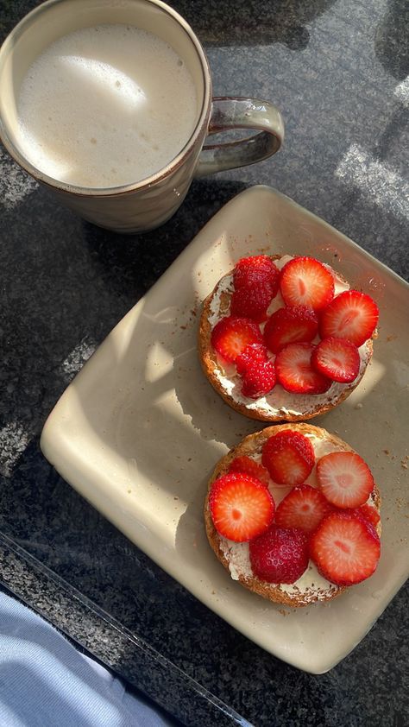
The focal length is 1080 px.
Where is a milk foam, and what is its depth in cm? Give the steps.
Location: (105, 106)
Opposite edges: (19, 132), (191, 80)
Apparent size = sqrt((191 - 19)^2 + (132 - 80)^2) = 180 px
Actual size: about 7.5 cm
Depth = focal length * actual size / apparent size = 1080 * 7.5 / 180 = 45.0 cm
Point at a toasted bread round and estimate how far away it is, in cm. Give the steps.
Location: (241, 551)
Opposite edges: (273, 601), (280, 425)
Apparent size = sqrt((280 - 273)^2 + (601 - 425)^2) = 176 px
Actual size: about 8.3 cm
Depth = focal length * actual size / apparent size = 1080 * 8.3 / 176 = 50.9 cm
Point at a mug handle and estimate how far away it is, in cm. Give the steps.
Location: (242, 147)
Opposite edges: (194, 173), (274, 106)
Apparent size = sqrt((274 - 194)^2 + (173 - 106)^2) = 104 px
Actual size: about 4.5 cm
Depth = focal length * actual size / apparent size = 1080 * 4.5 / 104 = 46.7 cm
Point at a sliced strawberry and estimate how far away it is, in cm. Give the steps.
Location: (345, 548)
Opposite edges: (329, 515), (360, 582)
Apparent size = sqrt((360 - 329)^2 + (582 - 515)^2) = 74 px
Actual size: about 3.5 cm
Depth = focal length * actual size / apparent size = 1080 * 3.5 / 74 = 51.1 cm
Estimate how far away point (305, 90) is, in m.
0.568
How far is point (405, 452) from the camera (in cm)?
53.6
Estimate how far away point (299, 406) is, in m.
0.520
